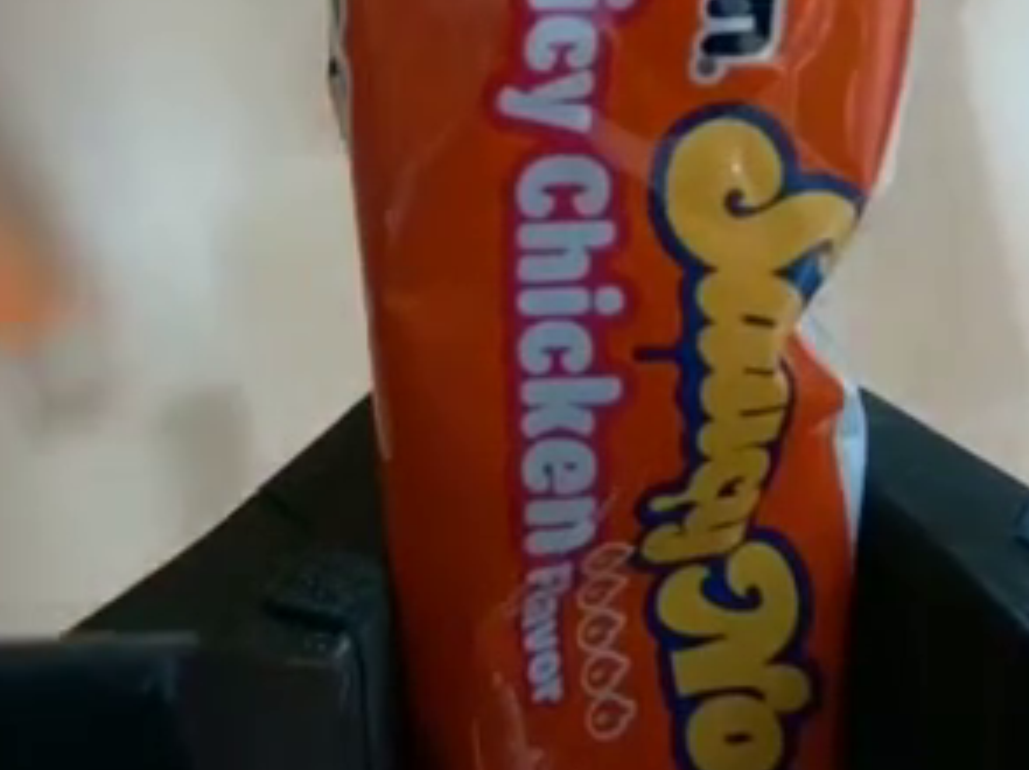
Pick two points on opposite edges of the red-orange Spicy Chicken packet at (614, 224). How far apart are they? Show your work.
Physical size ≈ 2.8 cm
Opposite edges: (358, 224), (855, 224)
Apparent size = 855 − 358 = 497 px
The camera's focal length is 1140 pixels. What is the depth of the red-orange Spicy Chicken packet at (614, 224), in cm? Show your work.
Distance from the camera = focal length × physical size / apparent size = 1140 × 2.8 / 497 = 6.4 cm
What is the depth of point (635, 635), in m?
0.066
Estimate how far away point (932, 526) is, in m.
0.070
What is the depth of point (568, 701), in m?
0.067
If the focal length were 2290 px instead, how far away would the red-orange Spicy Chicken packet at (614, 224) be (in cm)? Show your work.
Distance from the camera = focal length × physical size / apparent size = 2290 × 2.8 / 497 = 12.9 cm
